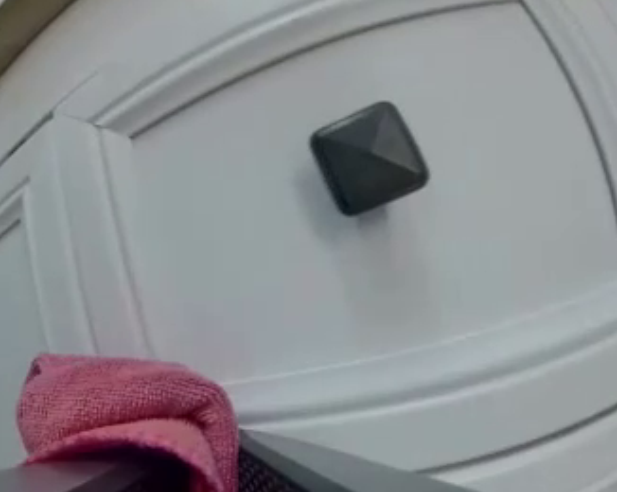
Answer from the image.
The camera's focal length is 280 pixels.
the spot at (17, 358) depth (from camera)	12 cm.
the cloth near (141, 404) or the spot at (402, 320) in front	The cloth near (141, 404).
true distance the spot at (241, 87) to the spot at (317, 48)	4 cm.
